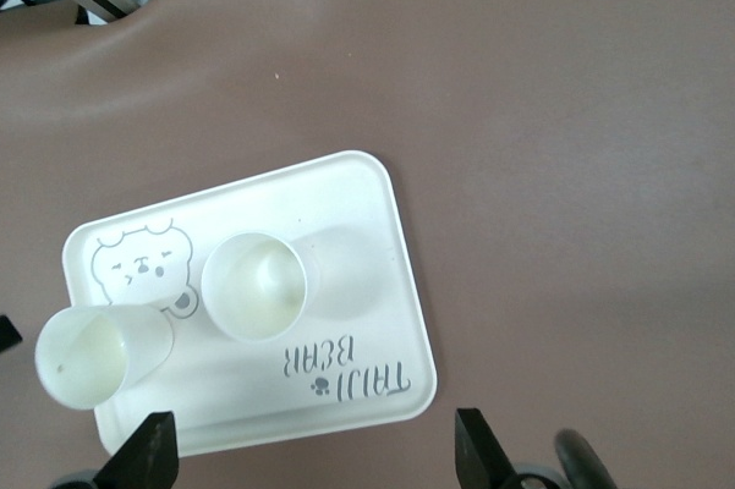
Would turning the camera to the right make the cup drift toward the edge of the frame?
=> yes
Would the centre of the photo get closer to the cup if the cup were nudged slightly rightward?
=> yes
